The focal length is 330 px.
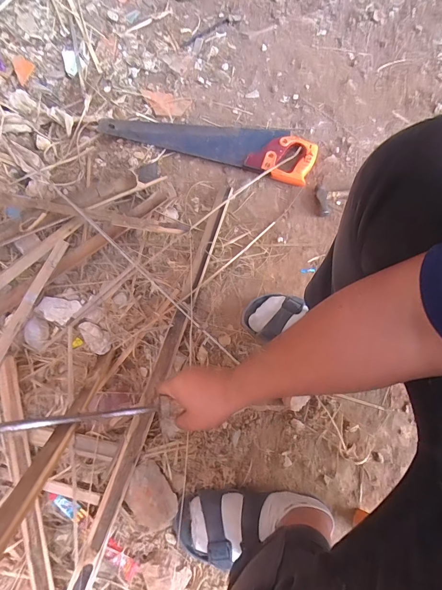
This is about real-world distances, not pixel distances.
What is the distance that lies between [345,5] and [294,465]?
1324 millimetres

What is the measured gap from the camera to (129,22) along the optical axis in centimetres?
101.4

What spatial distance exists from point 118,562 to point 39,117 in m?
0.989

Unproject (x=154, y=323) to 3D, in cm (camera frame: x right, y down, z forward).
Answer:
(-13.1, 5.6, 64.6)

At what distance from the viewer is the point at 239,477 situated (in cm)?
60.6

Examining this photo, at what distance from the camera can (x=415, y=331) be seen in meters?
0.281

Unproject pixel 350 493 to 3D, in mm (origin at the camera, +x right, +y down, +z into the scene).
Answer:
(242, 371, 617)

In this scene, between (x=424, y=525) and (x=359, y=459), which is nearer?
(x=424, y=525)

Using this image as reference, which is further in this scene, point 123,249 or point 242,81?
point 242,81

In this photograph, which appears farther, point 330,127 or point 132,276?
point 330,127

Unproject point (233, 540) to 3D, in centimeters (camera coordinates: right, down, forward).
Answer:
(2.0, 39.9, 53.7)

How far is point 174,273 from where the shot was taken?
27.58 inches

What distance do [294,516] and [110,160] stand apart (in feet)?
2.713

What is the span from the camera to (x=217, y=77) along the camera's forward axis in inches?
36.18

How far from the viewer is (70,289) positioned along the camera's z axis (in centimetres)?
68.0

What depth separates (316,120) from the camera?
0.863m

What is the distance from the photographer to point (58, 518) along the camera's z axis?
564 millimetres

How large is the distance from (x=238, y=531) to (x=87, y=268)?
56.6 centimetres

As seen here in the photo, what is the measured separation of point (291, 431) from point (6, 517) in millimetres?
482

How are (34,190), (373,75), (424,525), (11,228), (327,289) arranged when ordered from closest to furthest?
(424,525)
(327,289)
(11,228)
(34,190)
(373,75)

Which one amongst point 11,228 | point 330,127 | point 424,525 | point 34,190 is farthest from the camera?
point 330,127

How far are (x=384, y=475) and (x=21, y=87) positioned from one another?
4.090 ft

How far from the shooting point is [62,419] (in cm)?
41.3
